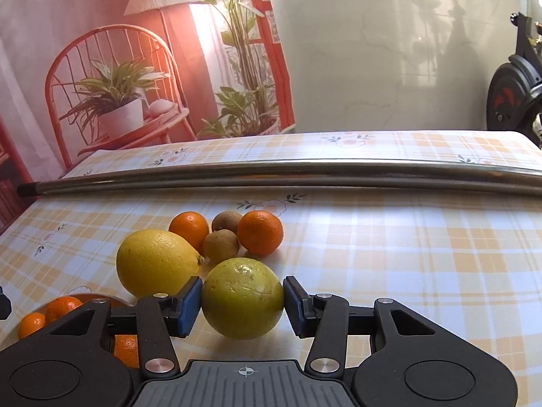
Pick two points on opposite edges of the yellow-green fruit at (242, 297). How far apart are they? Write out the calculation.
Physical size ≈ 3.9 cm
Edge pixels: (242, 258), (242, 339)
Size in the image = 339 - 258 = 81 px
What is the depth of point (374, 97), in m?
1.13
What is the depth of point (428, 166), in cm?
21.7
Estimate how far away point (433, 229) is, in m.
0.19
